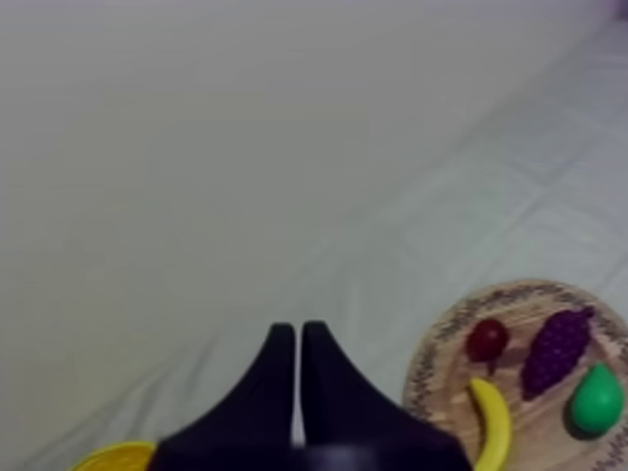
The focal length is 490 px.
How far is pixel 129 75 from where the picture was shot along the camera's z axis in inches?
18.89

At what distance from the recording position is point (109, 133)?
1.633 feet

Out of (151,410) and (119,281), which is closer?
(119,281)

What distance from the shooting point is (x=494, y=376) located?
580 millimetres

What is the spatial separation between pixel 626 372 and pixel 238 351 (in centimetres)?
55.3

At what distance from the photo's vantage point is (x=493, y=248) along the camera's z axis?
71.1 cm

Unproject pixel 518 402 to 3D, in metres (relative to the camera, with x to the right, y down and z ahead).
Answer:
(0.260, 0.209, 0.547)

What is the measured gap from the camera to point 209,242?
66.0 cm

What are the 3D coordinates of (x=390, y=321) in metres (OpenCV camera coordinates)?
(0.109, 0.122, 0.679)

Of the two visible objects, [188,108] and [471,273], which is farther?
[471,273]

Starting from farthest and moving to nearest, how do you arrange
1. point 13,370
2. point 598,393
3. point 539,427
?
1. point 13,370
2. point 539,427
3. point 598,393

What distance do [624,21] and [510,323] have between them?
1.019m

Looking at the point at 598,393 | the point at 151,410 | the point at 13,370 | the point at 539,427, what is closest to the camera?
the point at 598,393

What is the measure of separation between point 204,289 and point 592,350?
55.3 cm

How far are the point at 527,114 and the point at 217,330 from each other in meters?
0.713

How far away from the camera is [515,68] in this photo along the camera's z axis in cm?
88.1

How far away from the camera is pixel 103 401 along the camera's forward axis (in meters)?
0.678

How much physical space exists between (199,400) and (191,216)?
0.270 metres

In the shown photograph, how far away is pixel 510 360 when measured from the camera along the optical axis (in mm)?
589

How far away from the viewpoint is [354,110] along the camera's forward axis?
0.693m

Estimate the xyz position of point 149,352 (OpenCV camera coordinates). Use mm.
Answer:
(-246, 177, 688)

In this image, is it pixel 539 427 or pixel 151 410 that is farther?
pixel 151 410

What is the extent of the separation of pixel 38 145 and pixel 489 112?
0.785 metres
